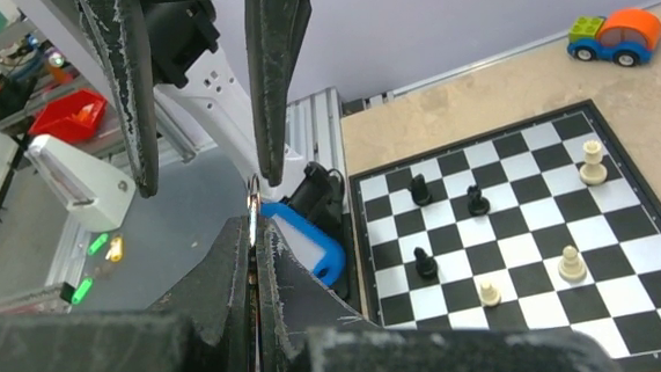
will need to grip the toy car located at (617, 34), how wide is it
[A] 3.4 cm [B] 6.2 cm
[B]
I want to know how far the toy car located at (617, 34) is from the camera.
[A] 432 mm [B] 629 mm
[B]
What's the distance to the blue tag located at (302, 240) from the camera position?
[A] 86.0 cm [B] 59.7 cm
[B]
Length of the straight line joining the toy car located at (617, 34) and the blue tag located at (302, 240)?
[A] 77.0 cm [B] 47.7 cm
[B]
